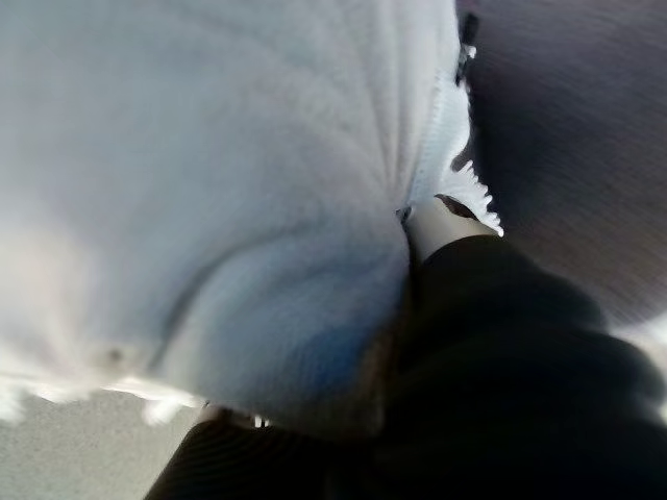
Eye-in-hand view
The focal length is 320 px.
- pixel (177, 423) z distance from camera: 52.8cm.
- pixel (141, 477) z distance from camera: 48.0cm.
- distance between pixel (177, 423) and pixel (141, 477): 8.3cm.
